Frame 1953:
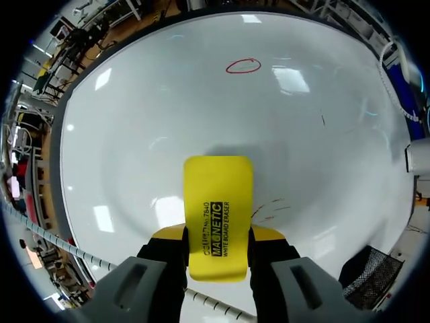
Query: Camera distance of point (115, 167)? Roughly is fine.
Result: 13 centimetres
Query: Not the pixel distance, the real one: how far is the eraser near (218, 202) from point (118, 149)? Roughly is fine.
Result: 13 centimetres
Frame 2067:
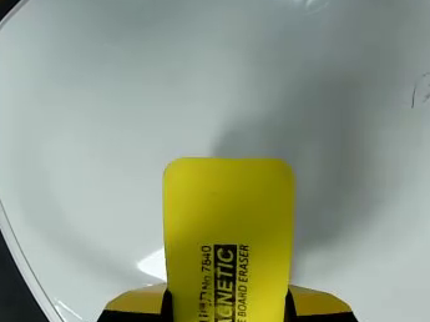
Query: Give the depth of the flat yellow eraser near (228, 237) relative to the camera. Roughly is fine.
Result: 9 centimetres
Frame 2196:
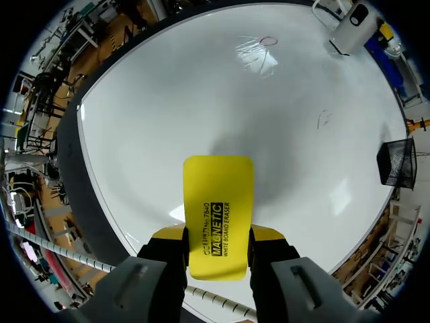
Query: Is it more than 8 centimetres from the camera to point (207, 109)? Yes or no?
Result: yes
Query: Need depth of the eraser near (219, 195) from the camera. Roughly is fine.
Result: 9 centimetres
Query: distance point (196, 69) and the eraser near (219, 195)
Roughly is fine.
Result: 17 centimetres
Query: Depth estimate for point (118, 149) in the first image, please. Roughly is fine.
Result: 14 centimetres
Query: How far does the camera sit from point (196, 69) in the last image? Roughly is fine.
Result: 16 centimetres
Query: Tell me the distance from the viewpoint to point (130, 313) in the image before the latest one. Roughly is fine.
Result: 7 centimetres
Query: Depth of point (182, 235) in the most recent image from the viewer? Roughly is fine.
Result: 8 centimetres
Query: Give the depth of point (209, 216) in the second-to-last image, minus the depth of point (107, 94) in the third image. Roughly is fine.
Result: -9 centimetres
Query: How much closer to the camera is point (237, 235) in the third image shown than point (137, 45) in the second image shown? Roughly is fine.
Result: 8 centimetres
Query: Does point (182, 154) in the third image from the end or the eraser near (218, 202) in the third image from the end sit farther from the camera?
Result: point (182, 154) in the third image from the end
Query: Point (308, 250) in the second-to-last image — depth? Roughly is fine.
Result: 15 centimetres
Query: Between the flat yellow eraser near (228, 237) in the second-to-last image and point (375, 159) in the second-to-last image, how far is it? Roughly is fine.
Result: 12 centimetres
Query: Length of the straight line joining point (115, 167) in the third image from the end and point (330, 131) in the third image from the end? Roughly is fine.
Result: 25 centimetres
